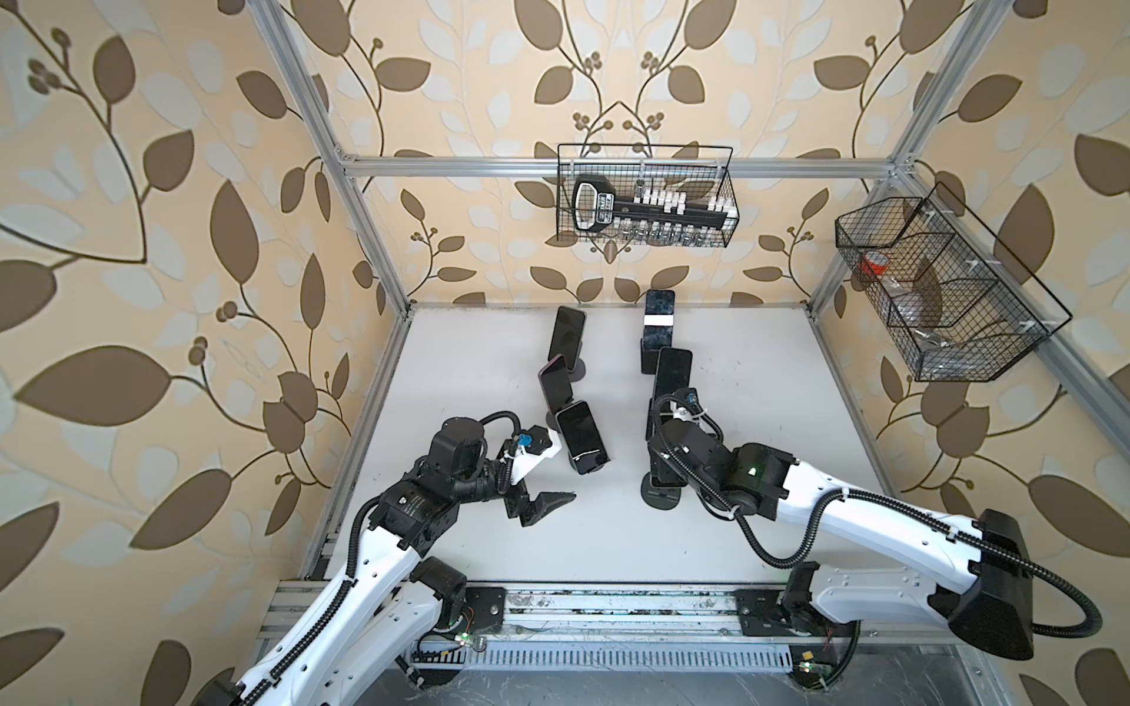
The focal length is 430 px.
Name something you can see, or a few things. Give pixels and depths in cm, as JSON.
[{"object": "green front left phone", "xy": [583, 439], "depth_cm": 87.2}, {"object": "back left phone", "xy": [568, 327], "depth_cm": 101.4}, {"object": "red capped clear item", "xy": [874, 263], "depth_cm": 89.4}, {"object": "back left round stand", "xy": [577, 373], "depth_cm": 107.5}, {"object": "front right black stand", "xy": [657, 497], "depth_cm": 84.1}, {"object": "back right phone", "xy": [660, 305], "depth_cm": 103.3}]
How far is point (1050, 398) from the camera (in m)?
0.635
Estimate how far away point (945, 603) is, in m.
0.459
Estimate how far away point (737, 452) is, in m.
0.564
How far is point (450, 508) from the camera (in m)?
0.545
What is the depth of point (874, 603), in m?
0.544
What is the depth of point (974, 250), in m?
0.727
